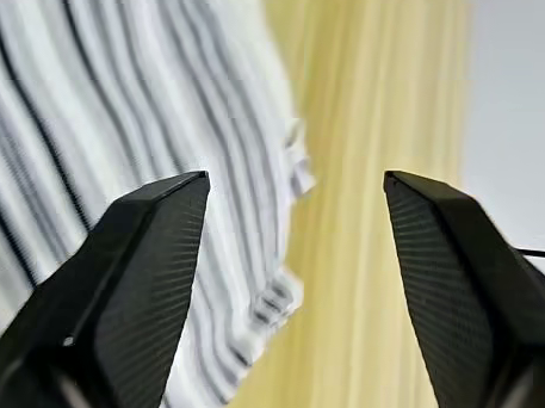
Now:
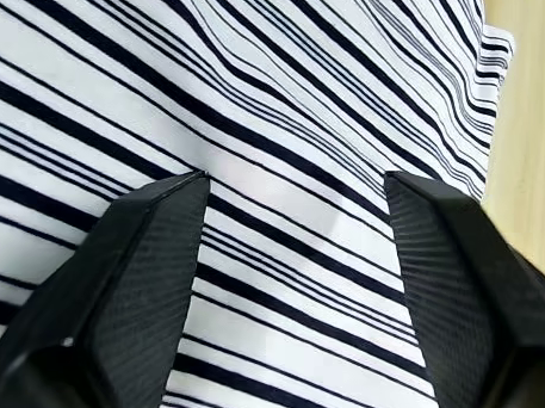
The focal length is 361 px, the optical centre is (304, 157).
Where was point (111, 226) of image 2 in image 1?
on the gripper
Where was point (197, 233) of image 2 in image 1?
on the gripper
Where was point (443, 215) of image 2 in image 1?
on the gripper
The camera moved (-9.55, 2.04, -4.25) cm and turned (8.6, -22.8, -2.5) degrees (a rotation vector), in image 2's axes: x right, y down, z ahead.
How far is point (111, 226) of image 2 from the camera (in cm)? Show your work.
In image 1: it moves with the camera, so can't triangulate
Depth: about 6.6 cm
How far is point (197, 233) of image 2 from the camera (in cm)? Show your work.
In image 1: it moves with the camera, so can't triangulate
Depth: about 8.4 cm
